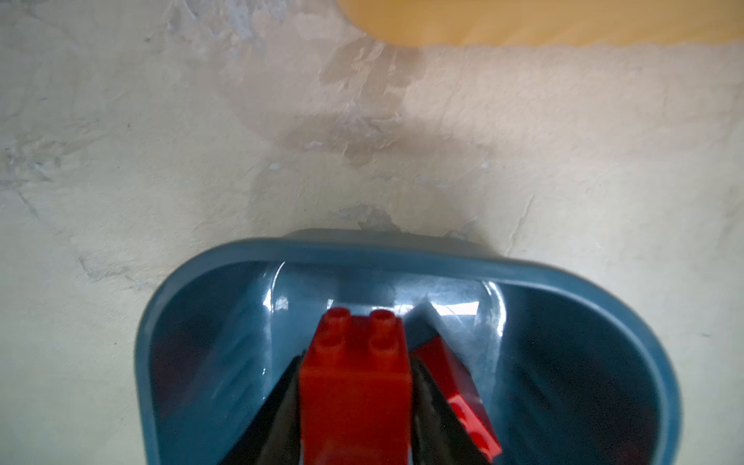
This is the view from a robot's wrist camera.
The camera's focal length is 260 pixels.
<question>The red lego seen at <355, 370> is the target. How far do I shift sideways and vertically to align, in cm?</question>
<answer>left by 0.2 centimetres, up by 1.8 centimetres</answer>
